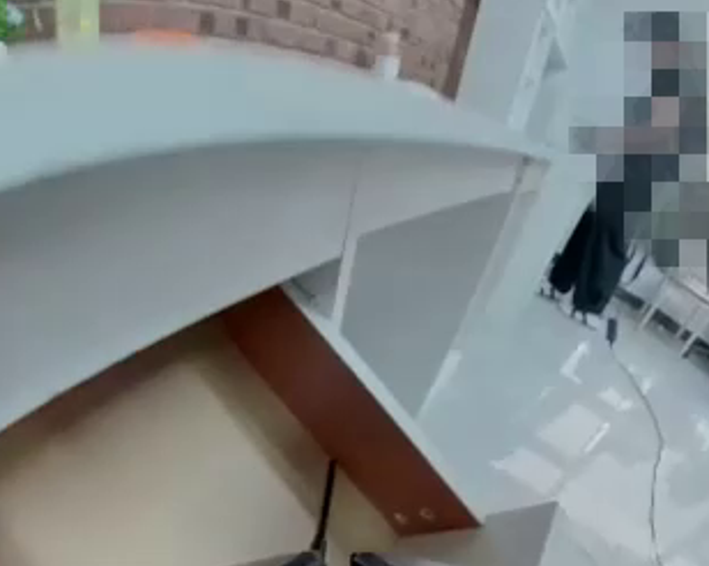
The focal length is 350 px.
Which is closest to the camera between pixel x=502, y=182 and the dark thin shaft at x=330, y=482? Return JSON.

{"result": "dark thin shaft at x=330, y=482"}

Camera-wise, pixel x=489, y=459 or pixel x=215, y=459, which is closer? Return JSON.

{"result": "pixel x=215, y=459"}

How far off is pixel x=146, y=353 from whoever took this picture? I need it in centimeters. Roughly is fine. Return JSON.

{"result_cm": 24}

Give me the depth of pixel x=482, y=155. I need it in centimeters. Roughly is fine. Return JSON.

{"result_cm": 38}

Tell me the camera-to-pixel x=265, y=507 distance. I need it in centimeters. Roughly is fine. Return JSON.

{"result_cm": 22}

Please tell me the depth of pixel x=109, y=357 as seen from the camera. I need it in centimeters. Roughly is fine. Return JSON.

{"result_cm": 10}

